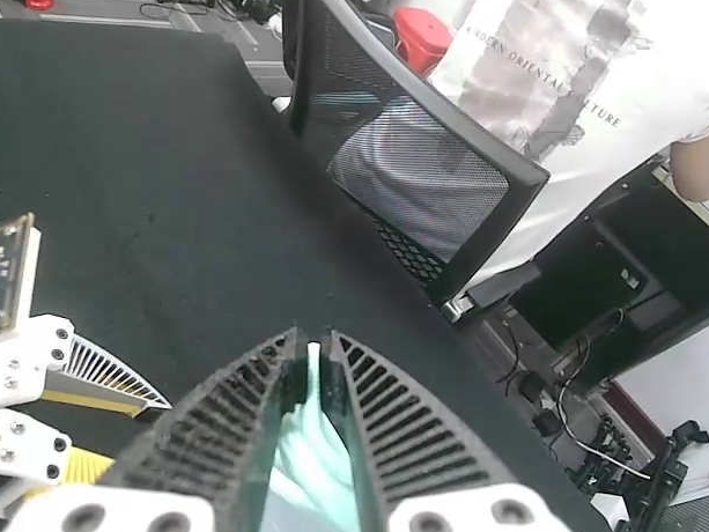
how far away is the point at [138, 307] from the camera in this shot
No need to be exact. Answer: About 45cm.
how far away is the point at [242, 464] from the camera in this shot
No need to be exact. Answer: About 9cm.
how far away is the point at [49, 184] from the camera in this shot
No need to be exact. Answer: About 49cm.
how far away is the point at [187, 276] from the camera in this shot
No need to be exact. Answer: About 49cm.
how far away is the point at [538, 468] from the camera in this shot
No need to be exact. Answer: About 53cm.
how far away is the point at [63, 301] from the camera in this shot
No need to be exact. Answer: About 43cm.
